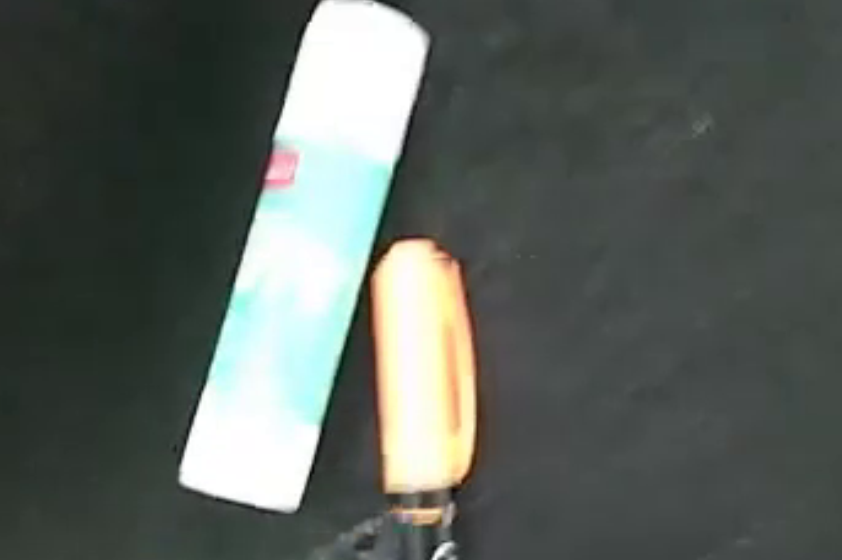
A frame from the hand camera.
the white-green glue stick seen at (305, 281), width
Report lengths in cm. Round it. 2 cm
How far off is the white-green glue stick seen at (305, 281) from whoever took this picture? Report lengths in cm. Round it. 18 cm
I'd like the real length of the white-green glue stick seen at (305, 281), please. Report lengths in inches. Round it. 3 in
